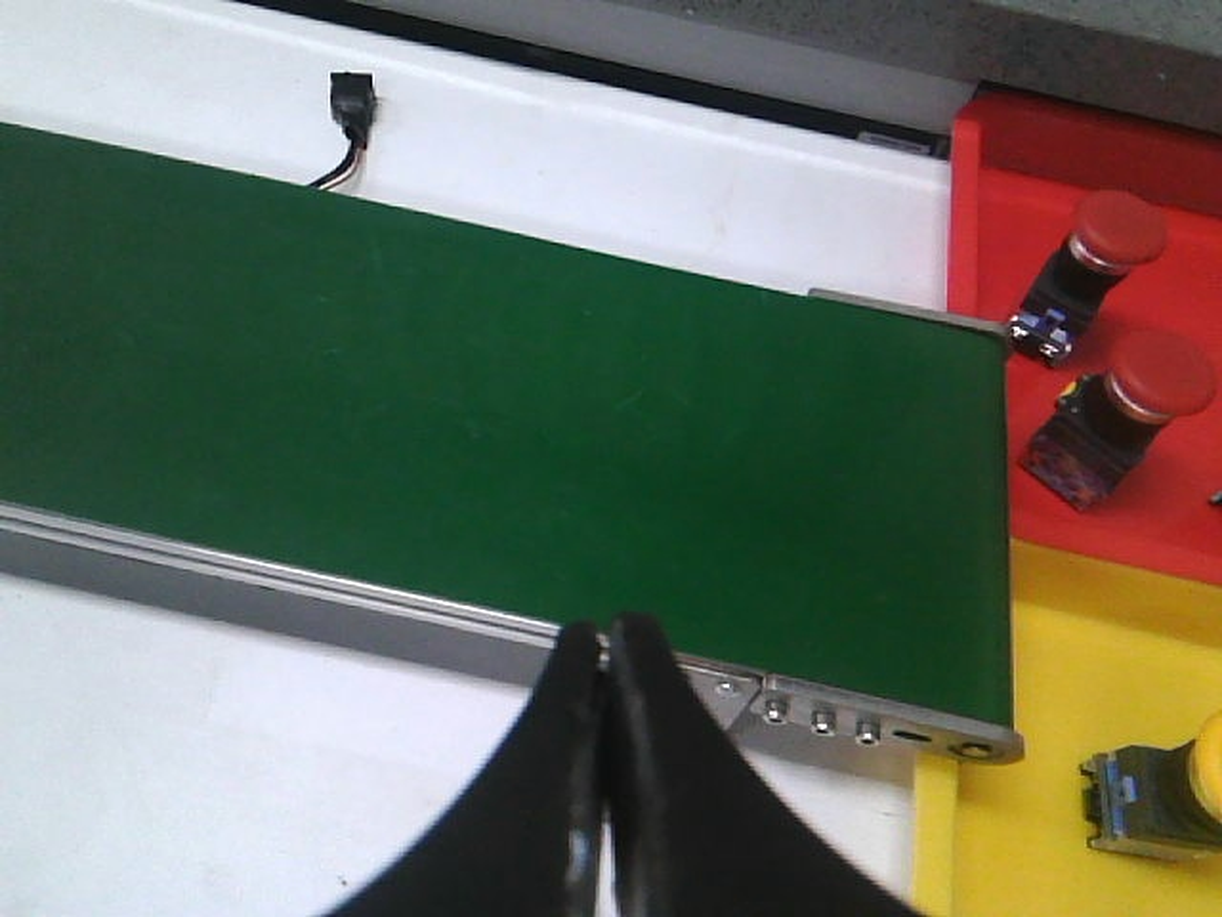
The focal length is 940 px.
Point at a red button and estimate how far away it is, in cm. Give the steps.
Pixel: (1121, 230)
Edges: (1075, 228), (1165, 228)
Size in pixels = 1165 - 1075 = 90 px
Actual size ≈ 3.5 cm
Depth = focal length · actual size / size in pixels = 940 · 3.5 / 90 = 36.6 cm
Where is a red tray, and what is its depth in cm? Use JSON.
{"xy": [1028, 153], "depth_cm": 48.5}
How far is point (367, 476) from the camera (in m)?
0.30
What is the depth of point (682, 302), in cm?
35.1
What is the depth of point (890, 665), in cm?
28.8
